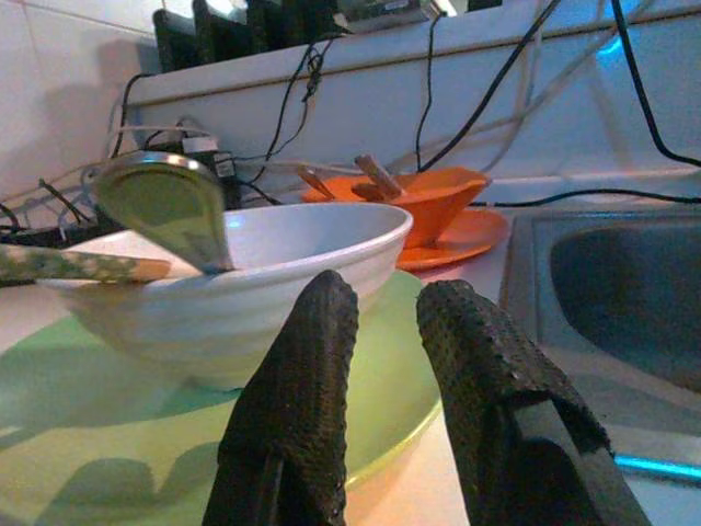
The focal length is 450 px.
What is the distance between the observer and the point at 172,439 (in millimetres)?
166

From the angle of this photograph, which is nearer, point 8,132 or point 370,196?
point 370,196

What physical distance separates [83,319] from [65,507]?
6.0 cm

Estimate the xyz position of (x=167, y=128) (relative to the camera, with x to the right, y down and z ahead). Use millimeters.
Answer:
(-298, -216, 699)

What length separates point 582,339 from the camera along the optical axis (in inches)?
9.03

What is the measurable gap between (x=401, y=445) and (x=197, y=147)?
0.608m

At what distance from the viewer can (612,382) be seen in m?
0.187

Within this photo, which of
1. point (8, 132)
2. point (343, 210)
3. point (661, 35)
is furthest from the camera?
point (8, 132)

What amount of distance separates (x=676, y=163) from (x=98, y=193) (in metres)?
0.581

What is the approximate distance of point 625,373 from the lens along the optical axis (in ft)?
0.639

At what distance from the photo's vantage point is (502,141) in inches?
21.61

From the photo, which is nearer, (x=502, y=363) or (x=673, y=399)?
(x=502, y=363)

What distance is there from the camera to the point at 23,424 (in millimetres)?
179

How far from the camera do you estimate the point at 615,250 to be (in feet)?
1.471

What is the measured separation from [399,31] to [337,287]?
0.531 m

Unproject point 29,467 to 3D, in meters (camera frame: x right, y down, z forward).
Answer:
(-0.113, 0.071, 0.153)

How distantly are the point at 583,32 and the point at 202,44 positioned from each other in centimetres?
56.2

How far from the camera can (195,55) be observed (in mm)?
758

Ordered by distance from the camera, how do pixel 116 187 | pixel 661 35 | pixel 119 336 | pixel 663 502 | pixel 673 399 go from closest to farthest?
pixel 116 187, pixel 663 502, pixel 119 336, pixel 673 399, pixel 661 35

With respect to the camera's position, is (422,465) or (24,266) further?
(422,465)

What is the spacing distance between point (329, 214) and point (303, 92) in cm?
41.4

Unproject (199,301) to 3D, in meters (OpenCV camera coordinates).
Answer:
(-0.048, 0.012, 0.138)

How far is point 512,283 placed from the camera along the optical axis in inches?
12.42
